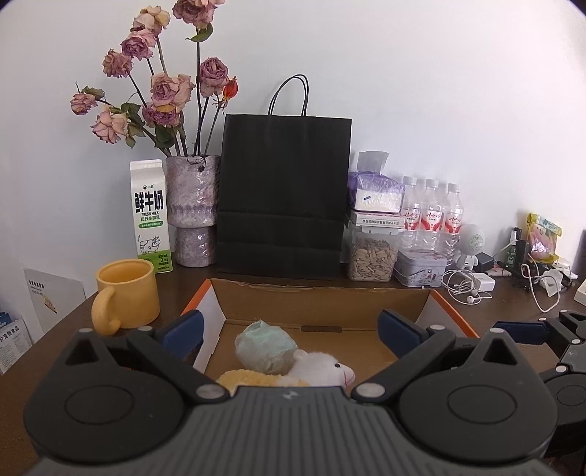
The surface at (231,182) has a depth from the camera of 52 cm.
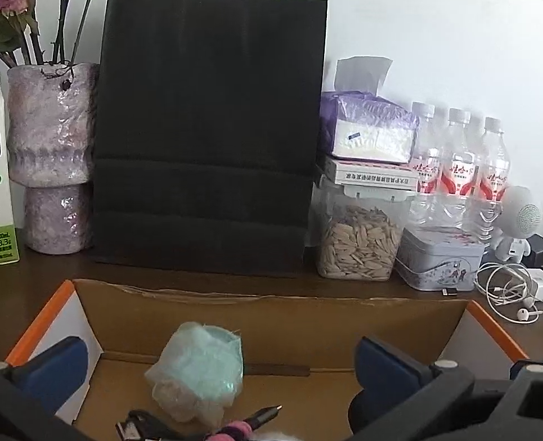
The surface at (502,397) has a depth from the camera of 8 cm.
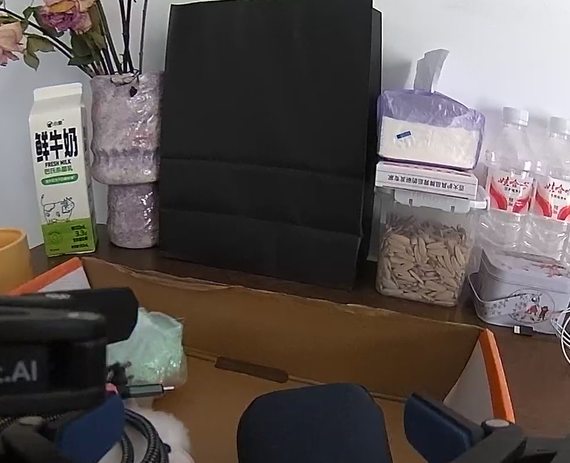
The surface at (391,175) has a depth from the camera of 39 cm.
